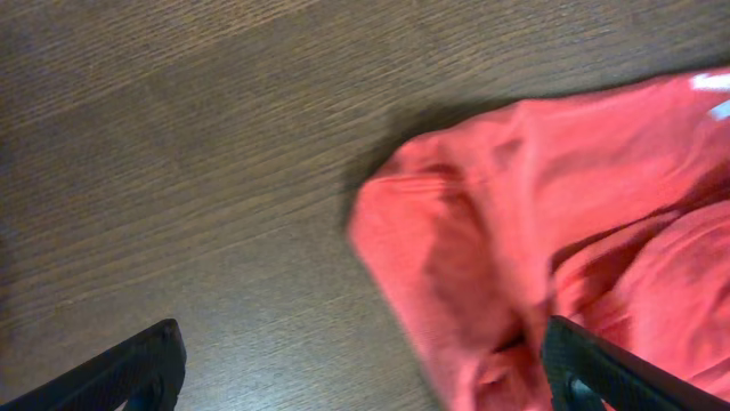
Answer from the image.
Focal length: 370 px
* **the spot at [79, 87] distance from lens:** 20 cm
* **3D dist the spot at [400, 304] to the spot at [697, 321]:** 17 cm
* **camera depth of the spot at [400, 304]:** 22 cm
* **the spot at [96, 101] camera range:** 20 cm
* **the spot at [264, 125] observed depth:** 20 cm
